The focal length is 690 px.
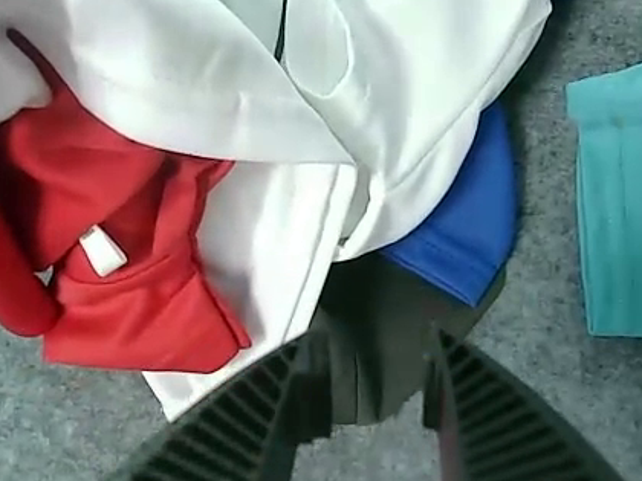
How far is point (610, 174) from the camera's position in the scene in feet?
0.840

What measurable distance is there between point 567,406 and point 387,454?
71 millimetres

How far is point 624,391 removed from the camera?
250 millimetres

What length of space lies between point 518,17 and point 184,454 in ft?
0.630

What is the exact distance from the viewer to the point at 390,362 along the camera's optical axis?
26.4 cm

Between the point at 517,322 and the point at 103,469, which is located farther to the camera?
the point at 103,469

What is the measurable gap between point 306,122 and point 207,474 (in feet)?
0.384

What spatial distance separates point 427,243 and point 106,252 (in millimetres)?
118

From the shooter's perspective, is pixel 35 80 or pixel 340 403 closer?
pixel 35 80

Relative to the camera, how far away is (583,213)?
0.262 meters

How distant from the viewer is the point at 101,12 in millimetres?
150

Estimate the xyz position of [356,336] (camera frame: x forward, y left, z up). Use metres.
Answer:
(0.268, -0.014, -0.037)

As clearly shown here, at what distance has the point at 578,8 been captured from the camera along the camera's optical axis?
0.279 metres

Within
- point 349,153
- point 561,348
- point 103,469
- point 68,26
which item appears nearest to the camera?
point 68,26

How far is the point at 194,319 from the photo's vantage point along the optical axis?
0.728 ft

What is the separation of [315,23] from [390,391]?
138mm

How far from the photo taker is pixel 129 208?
0.648 ft

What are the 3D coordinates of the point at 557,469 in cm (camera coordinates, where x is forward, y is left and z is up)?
(9.0, -3.1, -3.0)

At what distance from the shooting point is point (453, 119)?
0.230 m

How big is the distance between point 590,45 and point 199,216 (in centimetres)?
17.7

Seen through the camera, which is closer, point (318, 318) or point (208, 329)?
point (208, 329)

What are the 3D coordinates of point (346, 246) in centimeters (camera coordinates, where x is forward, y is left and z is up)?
(23.3, -0.9, -0.2)

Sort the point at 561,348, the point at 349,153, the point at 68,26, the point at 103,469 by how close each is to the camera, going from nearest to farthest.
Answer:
1. the point at 68,26
2. the point at 349,153
3. the point at 561,348
4. the point at 103,469
